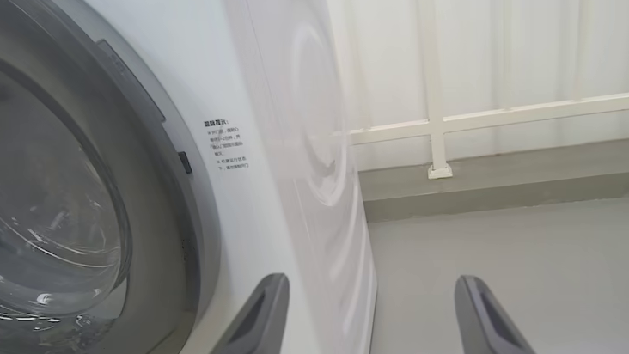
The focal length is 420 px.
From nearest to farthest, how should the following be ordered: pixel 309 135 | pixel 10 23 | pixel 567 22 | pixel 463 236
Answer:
pixel 10 23 < pixel 309 135 < pixel 463 236 < pixel 567 22

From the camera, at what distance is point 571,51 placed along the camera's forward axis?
123.1cm

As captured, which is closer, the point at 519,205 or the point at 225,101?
the point at 225,101

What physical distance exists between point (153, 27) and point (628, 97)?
1307 mm

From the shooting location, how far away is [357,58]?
4.506 feet

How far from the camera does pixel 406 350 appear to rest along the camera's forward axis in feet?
2.402

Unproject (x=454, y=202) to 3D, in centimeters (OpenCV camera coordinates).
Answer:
(39.7, 7.0, 119.9)

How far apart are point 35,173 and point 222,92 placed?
22.0cm

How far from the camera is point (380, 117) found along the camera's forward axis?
140.9 cm

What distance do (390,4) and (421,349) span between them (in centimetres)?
99.2

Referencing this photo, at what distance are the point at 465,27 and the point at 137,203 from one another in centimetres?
115.8

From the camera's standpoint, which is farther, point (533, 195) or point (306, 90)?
point (533, 195)

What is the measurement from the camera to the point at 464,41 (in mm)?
1291

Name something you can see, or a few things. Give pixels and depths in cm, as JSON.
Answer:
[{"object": "white railing", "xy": [583, 100], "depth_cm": 122.7}, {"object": "low kerb", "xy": [583, 175], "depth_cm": 111.2}]

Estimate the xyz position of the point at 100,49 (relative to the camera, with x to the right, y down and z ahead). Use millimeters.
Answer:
(-162, -94, 357)

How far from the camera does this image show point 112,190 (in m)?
0.409

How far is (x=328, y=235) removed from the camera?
572 mm

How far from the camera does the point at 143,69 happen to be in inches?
15.22
